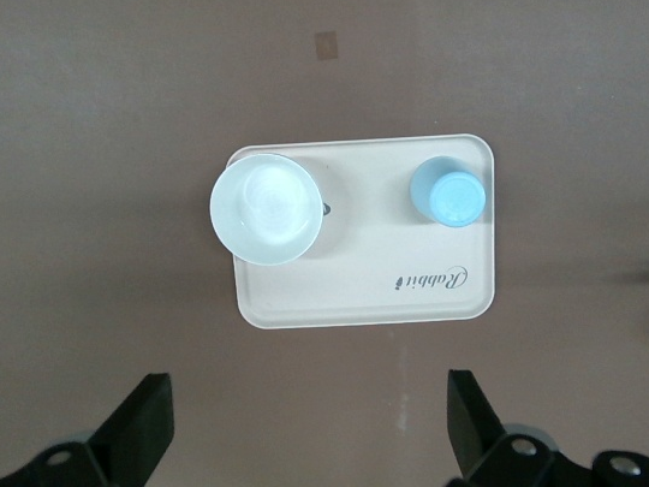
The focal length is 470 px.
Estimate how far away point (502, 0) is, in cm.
50.6
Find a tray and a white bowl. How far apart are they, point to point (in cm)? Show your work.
Tray: at (362, 295), depth: about 56.3 cm
White bowl: at (267, 209), depth: about 53.1 cm
Difference across the image: about 15.1 cm
Depth difference = 56.3 - 53.1 = 3.2 cm
Distance = sqrt(difference across the image^2 + depth difference^2) = sqrt(15.1^2 + 3.2^2) = 15.4 cm
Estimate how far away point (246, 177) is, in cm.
51.5
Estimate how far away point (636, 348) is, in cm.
57.2
